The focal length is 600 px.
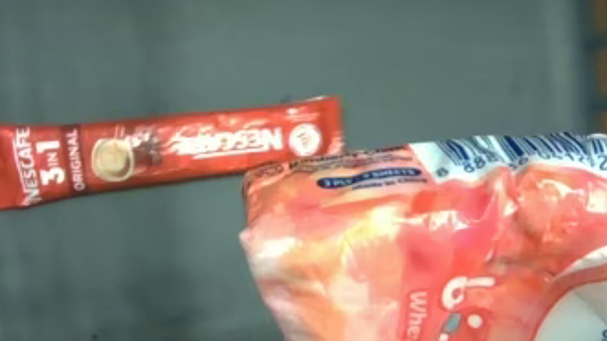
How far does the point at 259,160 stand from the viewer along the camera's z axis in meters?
0.281

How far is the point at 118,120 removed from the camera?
27.0 centimetres

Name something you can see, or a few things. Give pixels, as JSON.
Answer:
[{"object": "pink tissue pack", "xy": [530, 301]}]

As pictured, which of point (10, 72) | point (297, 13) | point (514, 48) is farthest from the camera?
point (514, 48)

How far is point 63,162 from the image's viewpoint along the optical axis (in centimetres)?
26.0

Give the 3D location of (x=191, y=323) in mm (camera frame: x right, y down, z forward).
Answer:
(-50, 70, 281)

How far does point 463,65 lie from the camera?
315 mm

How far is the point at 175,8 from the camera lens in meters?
0.275

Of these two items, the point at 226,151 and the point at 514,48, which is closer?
the point at 226,151

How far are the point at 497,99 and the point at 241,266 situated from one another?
0.540 ft

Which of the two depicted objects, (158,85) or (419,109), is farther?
(419,109)

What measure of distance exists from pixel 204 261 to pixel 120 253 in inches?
1.42

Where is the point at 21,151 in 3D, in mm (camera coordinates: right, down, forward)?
(-112, -8, 256)

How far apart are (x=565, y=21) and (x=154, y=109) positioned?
23.2 cm

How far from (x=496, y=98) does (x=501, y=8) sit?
0.164 ft

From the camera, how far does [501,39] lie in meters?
0.320

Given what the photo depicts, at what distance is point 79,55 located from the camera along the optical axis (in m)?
0.265

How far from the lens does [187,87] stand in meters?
0.277
